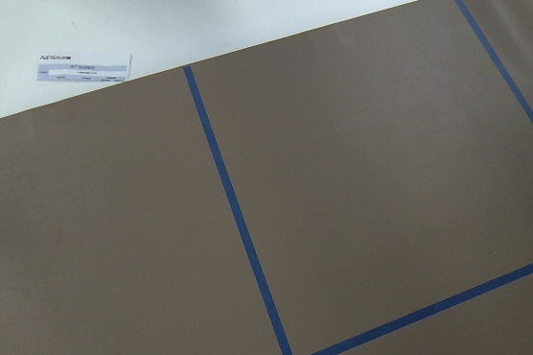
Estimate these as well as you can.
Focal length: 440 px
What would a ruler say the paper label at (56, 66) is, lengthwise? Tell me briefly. 14.0 cm or so.
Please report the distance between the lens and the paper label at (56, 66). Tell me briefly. 69.3 cm from the camera.
